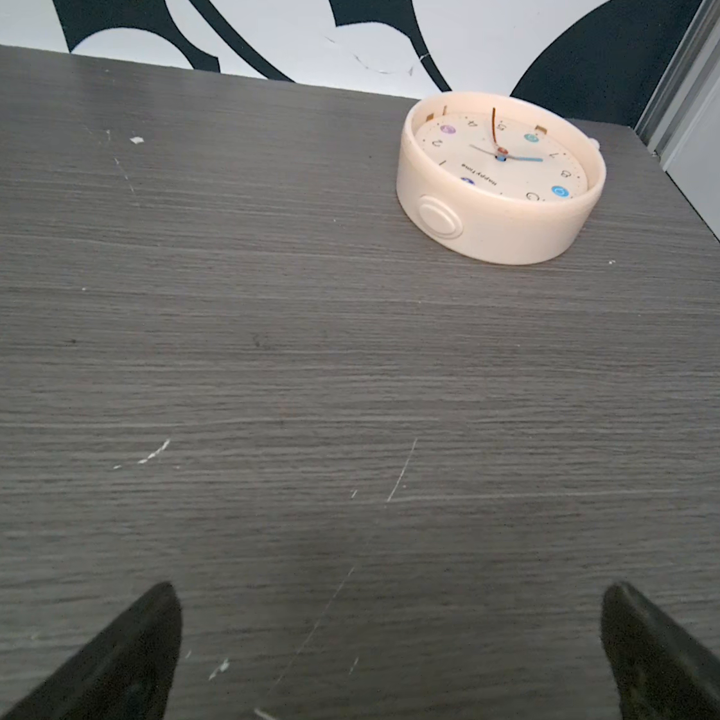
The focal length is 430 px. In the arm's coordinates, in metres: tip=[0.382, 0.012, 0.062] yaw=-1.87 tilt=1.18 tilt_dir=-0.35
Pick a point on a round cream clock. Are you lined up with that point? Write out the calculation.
Round cream clock: pixel (500, 176)
Spot straight below the gripper: (383, 640)
Gap right in the picture ≈ 0.063 m
Gap up in the picture ≈ 0.218 m
Picture right, in the arm's axes = (cos(yaw), sin(yaw)) = (cos(-1.87), sin(-1.87)) = (-0.295, -0.956)
Picture up, in the arm's axes = (-sin(yaw), cos(yaw)) = (0.956, -0.295)
Move = gap right × picture right + gap up × picture up = 0.063 × (-0.295, -0.956) + 0.218 × (0.956, -0.295) = (0.190, -0.125) m
New position = tip + move = (0.382, 0.012) + (0.190, -0.125) = (0.572, -0.113) m
Length of the move = √(0.190² + (-0.125)²) = 0.227 m
Lined up (within 0.02 m)? 0.227 ≥ 0.02, so no
